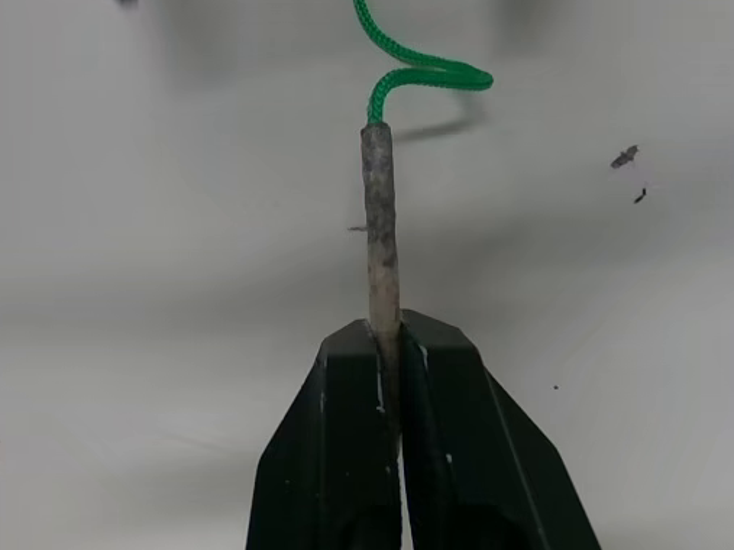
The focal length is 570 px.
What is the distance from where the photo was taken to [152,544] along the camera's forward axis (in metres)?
0.12

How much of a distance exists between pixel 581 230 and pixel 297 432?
0.09 m

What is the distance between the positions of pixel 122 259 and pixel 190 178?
2.4 cm

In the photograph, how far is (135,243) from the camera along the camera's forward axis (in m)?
0.12

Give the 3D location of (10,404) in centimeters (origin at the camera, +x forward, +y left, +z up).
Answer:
(12.2, 8.1, -2.9)

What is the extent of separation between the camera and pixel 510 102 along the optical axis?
0.430 ft

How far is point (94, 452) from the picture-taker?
0.12m

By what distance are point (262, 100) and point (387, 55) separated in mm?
30

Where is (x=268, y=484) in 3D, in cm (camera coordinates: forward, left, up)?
(6.5, 1.2, -2.5)

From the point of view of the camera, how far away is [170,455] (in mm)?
122

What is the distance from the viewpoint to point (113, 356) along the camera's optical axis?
0.12 meters

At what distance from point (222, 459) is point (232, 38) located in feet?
0.31

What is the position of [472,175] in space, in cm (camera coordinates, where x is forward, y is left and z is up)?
(12.9, -2.3, 2.2)

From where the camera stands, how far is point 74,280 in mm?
124

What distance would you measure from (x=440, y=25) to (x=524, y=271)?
0.06 metres

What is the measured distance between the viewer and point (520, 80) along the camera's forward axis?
0.432 feet

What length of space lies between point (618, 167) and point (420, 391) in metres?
0.09

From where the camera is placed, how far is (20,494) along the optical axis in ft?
0.39
